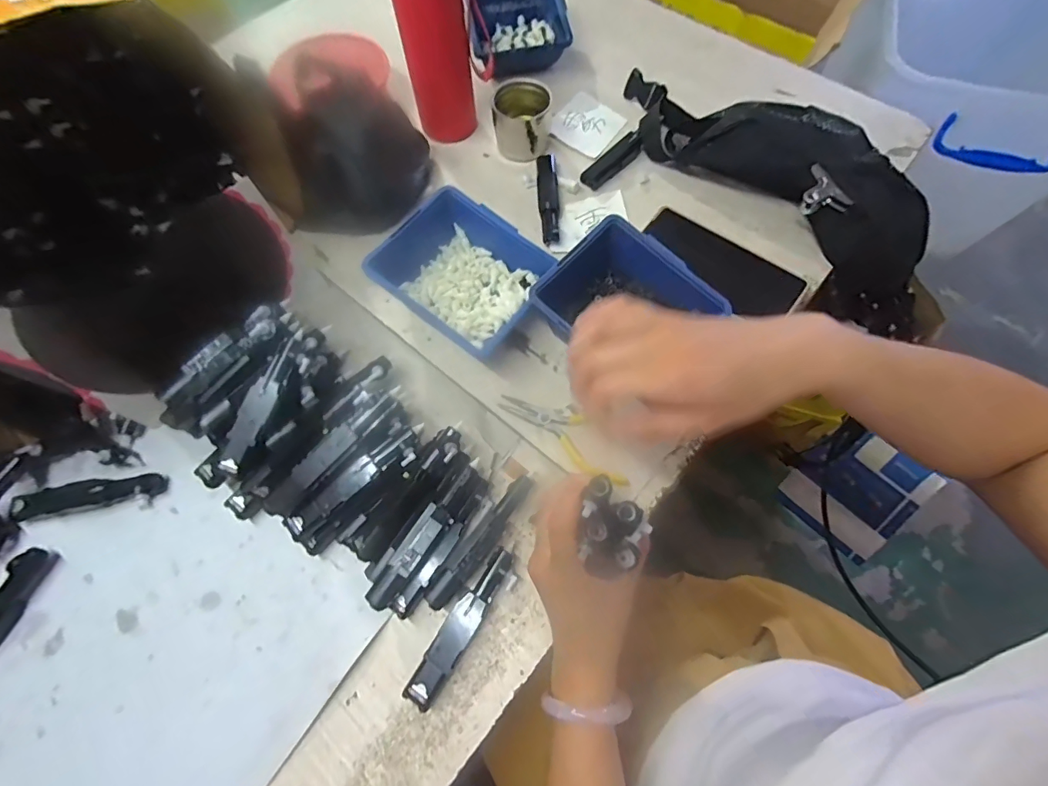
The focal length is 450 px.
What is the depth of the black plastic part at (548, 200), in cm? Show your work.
Opposite edges: (544, 154), (553, 245)
Actual size ≈ 10.0 cm
Size in the image = √((553 − 544)² + (245 − 154)²) = 91 px
Depth = focal length × actual size / size in the image = 450 × 10.0 / 91 = 49.5 cm
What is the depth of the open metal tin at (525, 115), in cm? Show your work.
Opposite edges: (521, 77), (521, 162)
Actual size ≈ 9.8 cm
Size in the image = 162 − 77 = 85 px
Depth = focal length × actual size / size in the image = 450 × 9.8 / 85 = 51.9 cm
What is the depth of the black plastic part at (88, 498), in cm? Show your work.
Opposite edges: (9, 508), (169, 481)
Actual size ≈ 14.3 cm
Size in the image = √((169 − 9)² + (508 − 481)²) = 162 px
Depth = focal length × actual size / size in the image = 450 × 14.3 / 162 = 39.7 cm
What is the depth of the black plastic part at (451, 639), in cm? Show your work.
Opposite edges: (504, 550), (414, 704)
Actual size ≈ 13.8 cm
Size in the image = √((504 − 414)² + (704 − 550)²) = 178 px
Depth = focal length × actual size / size in the image = 450 × 13.8 / 178 = 34.9 cm
